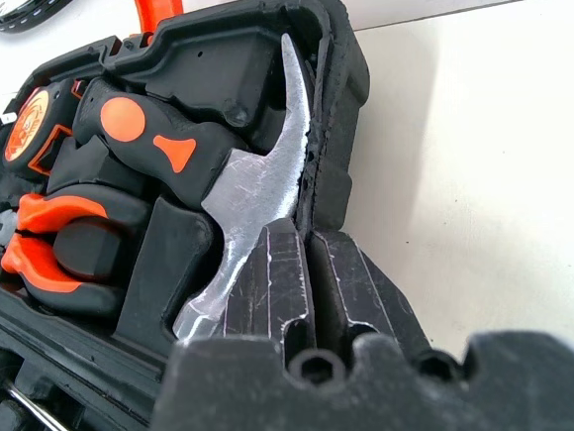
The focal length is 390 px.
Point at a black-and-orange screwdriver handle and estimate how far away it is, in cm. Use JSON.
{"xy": [181, 152], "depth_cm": 14.2}
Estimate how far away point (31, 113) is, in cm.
21.9
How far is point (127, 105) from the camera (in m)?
0.165
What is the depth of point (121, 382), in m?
0.128
